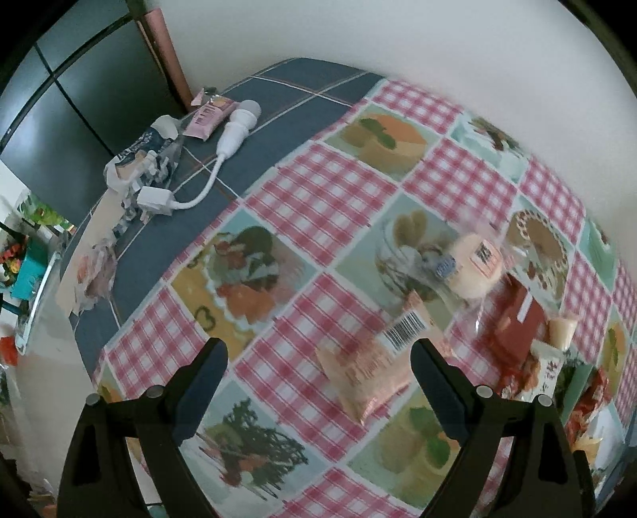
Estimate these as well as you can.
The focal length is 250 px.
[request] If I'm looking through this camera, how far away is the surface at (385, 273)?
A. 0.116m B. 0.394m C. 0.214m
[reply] C. 0.214m
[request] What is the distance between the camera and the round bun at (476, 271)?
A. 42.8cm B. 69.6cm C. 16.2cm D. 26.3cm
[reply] C. 16.2cm
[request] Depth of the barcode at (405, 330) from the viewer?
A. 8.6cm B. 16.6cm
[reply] B. 16.6cm
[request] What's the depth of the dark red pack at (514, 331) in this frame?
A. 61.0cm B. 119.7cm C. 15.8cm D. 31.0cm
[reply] C. 15.8cm
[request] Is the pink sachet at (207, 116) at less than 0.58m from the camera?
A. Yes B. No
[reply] A. Yes
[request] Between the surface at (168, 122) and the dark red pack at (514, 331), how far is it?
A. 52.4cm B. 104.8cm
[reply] A. 52.4cm
